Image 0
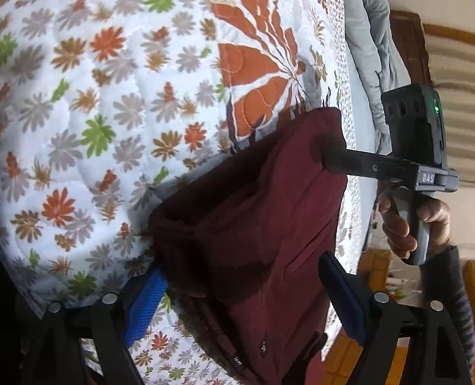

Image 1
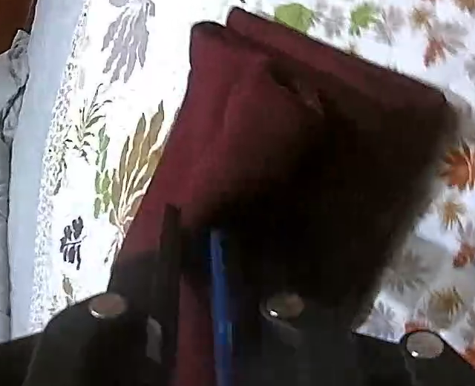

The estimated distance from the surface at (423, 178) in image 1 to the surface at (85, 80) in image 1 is 16.8 inches.
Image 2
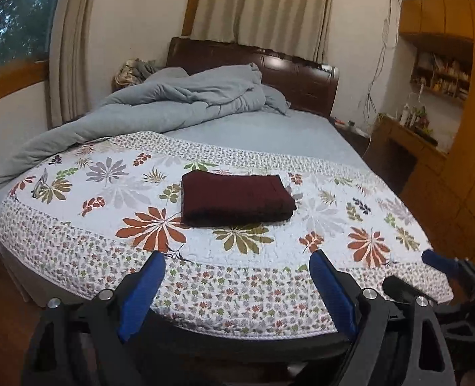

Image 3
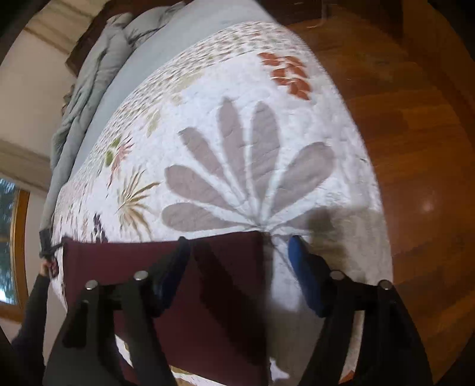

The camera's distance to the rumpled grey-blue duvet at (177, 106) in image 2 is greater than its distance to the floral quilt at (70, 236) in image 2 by 28.6 inches.
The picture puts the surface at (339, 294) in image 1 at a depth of 5.7 inches.
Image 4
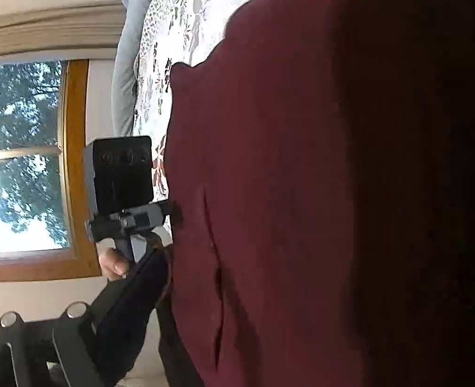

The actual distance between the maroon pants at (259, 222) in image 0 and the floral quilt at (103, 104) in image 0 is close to 3.1 inches.
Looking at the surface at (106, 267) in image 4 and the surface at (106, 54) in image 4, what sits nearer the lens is the surface at (106, 267) in image 4.
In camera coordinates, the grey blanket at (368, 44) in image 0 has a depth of 22.6 inches.
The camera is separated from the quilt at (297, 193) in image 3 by 4.6 inches.
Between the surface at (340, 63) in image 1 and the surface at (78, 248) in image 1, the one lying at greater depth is the surface at (78, 248) in image 1.
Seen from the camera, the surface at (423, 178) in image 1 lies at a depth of 5.3 inches.
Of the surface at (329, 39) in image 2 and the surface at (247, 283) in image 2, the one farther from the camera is the surface at (329, 39) in image 2.
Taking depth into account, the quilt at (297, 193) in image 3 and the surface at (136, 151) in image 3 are 8.0 inches apart.
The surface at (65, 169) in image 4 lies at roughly 65.0 inches from the camera.
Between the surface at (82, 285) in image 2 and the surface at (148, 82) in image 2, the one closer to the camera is the surface at (82, 285) in image 2.
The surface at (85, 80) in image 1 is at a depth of 18.7 inches.
